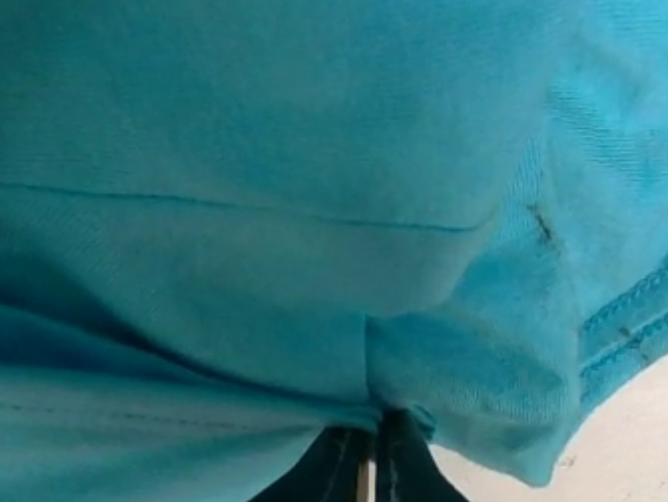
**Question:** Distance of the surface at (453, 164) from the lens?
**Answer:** 9.4 centimeters.

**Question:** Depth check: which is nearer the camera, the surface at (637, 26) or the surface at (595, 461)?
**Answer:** The surface at (637, 26).

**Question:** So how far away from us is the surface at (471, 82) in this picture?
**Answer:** 8.6 centimeters.

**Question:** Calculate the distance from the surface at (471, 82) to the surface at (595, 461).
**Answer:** 14.9 centimeters.

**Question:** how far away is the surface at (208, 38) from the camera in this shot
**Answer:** 8.2 centimeters.

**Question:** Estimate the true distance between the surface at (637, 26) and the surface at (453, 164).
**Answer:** 2.8 centimeters.

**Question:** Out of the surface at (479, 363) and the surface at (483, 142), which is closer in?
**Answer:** The surface at (483, 142).

